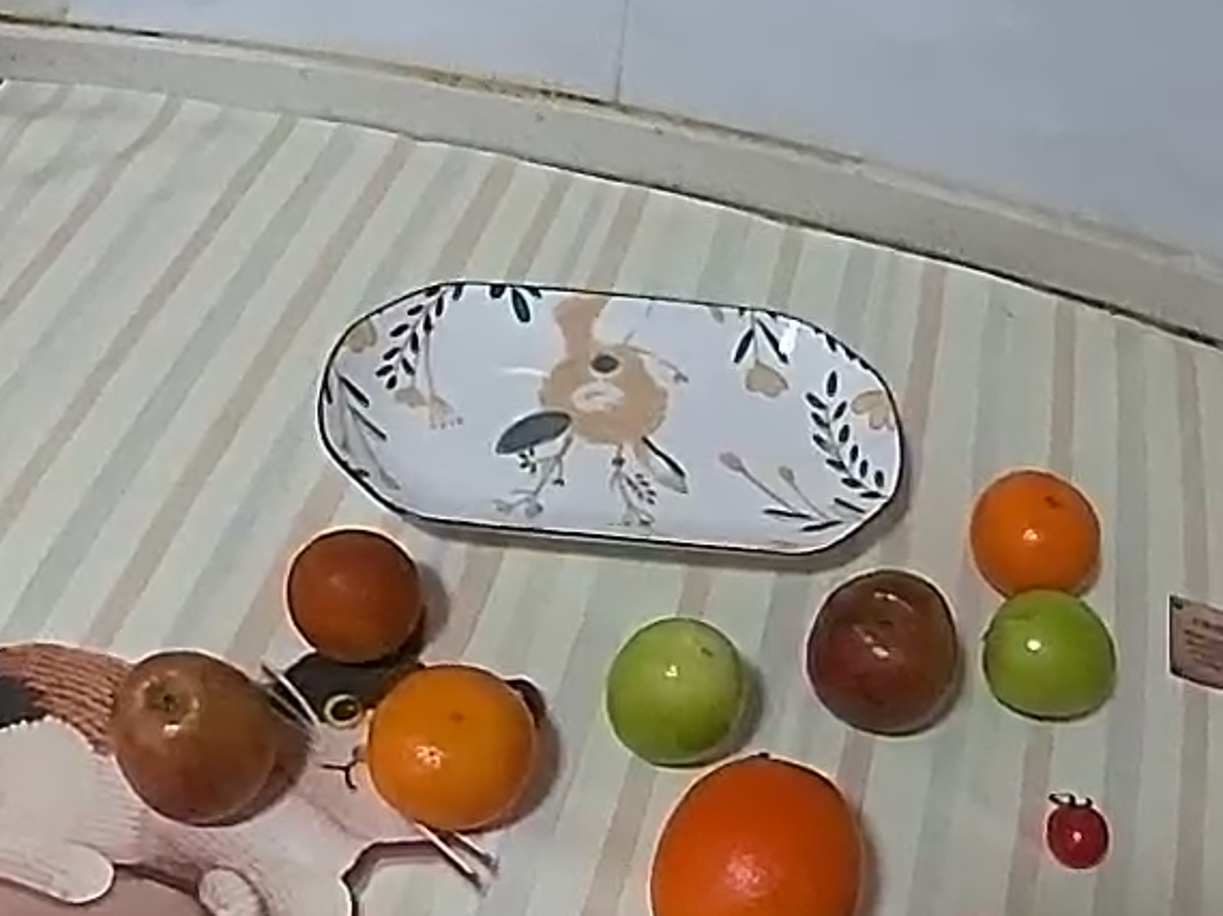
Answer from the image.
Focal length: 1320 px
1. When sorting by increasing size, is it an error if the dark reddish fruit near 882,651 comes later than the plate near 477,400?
yes
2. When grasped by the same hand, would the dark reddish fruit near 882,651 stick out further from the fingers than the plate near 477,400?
no
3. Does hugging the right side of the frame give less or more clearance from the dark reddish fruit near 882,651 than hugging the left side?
less
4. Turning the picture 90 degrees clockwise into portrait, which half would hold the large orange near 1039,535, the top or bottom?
bottom
